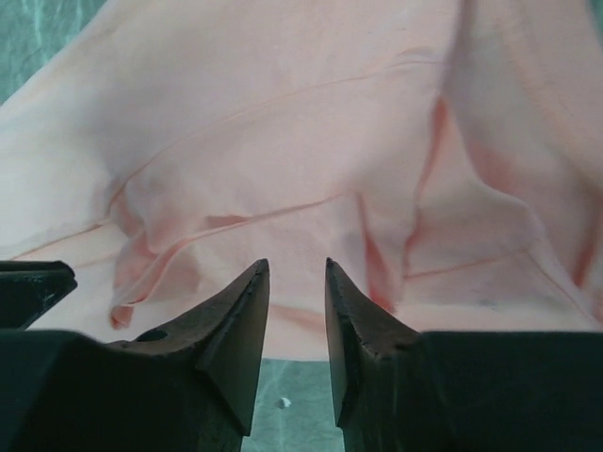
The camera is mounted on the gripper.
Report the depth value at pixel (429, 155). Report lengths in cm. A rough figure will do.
16 cm
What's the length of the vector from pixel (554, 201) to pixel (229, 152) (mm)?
161 mm
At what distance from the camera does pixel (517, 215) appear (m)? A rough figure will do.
0.15 m
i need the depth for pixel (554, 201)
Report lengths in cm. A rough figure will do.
15 cm
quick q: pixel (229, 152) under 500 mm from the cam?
yes
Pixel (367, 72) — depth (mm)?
166 mm
